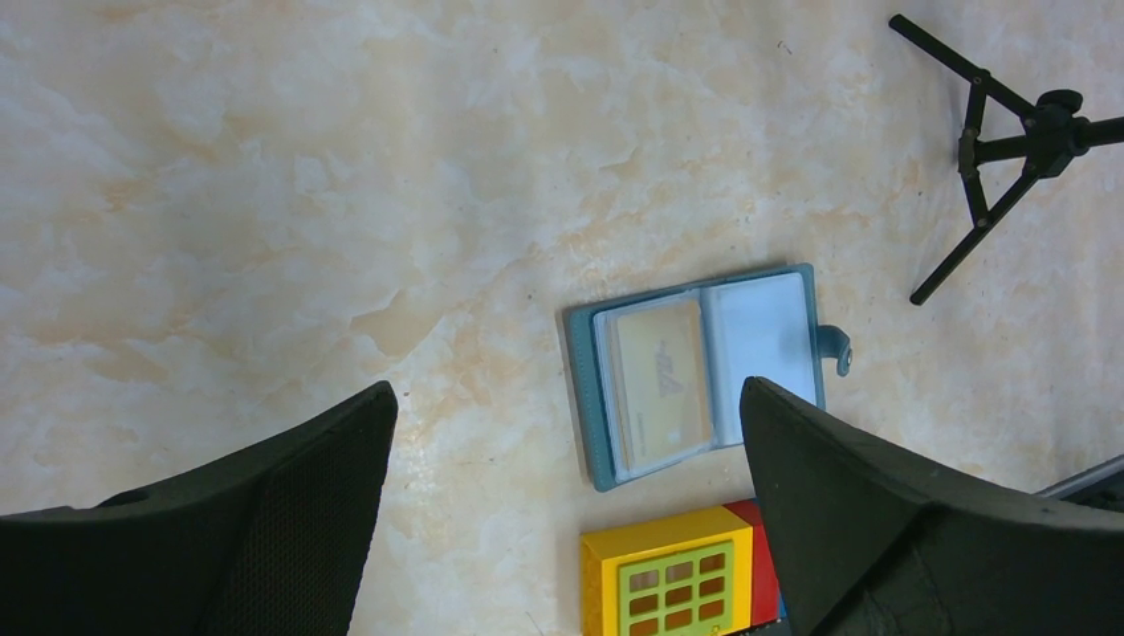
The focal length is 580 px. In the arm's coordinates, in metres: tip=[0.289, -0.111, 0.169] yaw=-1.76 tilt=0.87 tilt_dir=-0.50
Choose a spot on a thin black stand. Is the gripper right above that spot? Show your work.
Thin black stand: at (1059, 135)
Spot straight below the gripper: (467, 341)
Offset right in the image ~ 0.335 m
Offset up in the image ~ 0.117 m
Image right, in the arm's axes = (cos(yaw), sin(yaw)) = (cos(-1.76), sin(-1.76)) = (-0.188, -0.982)
Image up, in the arm's axes = (-sin(yaw), cos(yaw)) = (0.982, -0.188)
Move = offset right * image right + offset up * image up = 0.335 * (-0.188, -0.982) + 0.117 * (0.982, -0.188) = (0.052, -0.351) m
Goal = tip + move = (0.289, -0.111) + (0.052, -0.351) = (0.341, -0.462) m
Distance to move = sqrt(0.052**2 + (-0.351)**2) = 0.355 m
Lined up (within 0.02 m)? 0.355 >= 0.02, so no
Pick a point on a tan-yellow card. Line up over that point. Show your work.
Tan-yellow card: at (666, 400)
Spot straight below the gripper: (467, 341)
Offset right in the image ~ 0.110 m
Offset up in the image ~ -0.036 m
Image right, in the arm's axes = (cos(yaw), sin(yaw)) = (cos(-1.76), sin(-1.76)) = (-0.188, -0.982)
Image up, in the arm's axes = (-sin(yaw), cos(yaw)) = (0.982, -0.188)
Move = offset right * image right + offset up * image up = 0.110 * (-0.188, -0.982) + (-0.036) * (0.982, -0.188) = (-0.056, -0.101) m
Goal = tip + move = (0.289, -0.111) + (-0.056, -0.101) = (0.233, -0.212) m
Distance to move = sqrt((-0.056)**2 + (-0.101)**2) = 0.115 m
Lined up before the move (within 0.02 m)? 0.115 >= 0.02, so no
